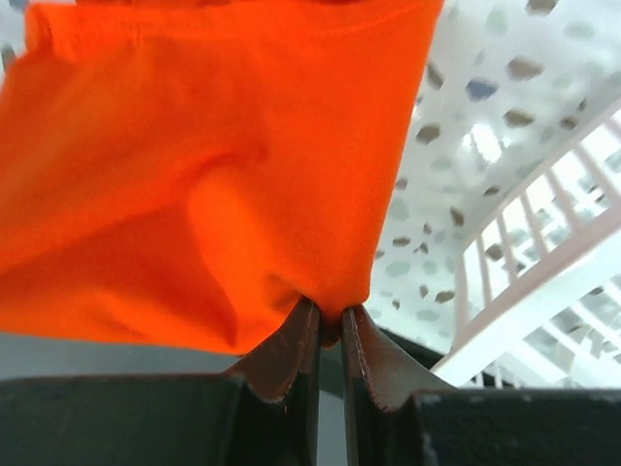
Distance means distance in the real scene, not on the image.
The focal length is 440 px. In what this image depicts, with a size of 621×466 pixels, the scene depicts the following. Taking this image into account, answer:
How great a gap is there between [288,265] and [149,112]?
120 mm

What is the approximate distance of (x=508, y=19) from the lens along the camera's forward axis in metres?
0.25

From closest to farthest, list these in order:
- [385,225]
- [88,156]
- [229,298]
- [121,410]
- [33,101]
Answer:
[121,410] → [229,298] → [88,156] → [33,101] → [385,225]

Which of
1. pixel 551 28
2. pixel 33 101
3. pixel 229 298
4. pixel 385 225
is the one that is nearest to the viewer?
pixel 229 298

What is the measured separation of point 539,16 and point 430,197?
131 millimetres

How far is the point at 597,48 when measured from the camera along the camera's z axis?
0.809ft

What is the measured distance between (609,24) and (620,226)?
0.15 meters

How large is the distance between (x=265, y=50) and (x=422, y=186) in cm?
15.2

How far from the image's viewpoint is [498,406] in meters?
0.03

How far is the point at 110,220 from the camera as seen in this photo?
182mm

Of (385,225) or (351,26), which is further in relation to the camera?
(385,225)

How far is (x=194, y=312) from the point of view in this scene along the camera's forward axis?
16.2 cm

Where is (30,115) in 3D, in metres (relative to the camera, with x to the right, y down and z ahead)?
(-0.132, -0.055, 0.214)

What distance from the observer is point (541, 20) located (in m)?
0.24

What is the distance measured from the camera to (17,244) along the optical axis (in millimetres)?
172

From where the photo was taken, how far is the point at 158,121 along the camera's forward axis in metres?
0.21

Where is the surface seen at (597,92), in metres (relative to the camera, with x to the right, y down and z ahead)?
(0.177, -0.087, 0.259)

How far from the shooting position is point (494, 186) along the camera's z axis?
1.003ft

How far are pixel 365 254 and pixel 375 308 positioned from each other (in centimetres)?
26.2

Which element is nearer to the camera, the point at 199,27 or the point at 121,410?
the point at 121,410

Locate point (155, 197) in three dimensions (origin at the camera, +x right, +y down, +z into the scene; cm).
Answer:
(-6.4, -1.5, 18.6)

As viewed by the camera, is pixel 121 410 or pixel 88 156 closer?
pixel 121 410
